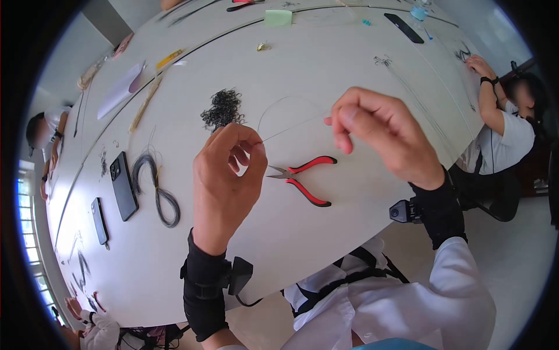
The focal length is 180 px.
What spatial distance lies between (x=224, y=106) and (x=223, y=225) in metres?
0.246

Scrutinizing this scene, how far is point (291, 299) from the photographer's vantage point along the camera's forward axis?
44.1cm

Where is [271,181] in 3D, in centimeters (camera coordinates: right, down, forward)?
(-3.3, -0.5, 30.3)

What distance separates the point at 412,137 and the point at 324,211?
0.204 meters

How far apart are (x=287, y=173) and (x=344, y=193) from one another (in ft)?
0.345

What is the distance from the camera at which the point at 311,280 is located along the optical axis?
431mm

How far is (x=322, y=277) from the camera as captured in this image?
42.3 cm

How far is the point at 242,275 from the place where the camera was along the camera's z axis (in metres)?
0.221

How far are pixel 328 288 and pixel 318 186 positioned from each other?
0.264m

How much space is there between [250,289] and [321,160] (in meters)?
0.278

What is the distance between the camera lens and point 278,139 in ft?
0.998

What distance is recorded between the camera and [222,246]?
0.175m

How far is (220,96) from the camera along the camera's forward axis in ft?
1.016

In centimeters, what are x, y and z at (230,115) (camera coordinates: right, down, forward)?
(-11.6, -13.0, 30.7)

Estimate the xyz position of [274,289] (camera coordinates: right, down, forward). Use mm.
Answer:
(-32, 201, 298)

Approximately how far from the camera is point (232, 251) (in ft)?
0.994

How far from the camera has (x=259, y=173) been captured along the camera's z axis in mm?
188

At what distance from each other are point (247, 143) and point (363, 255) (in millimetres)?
420
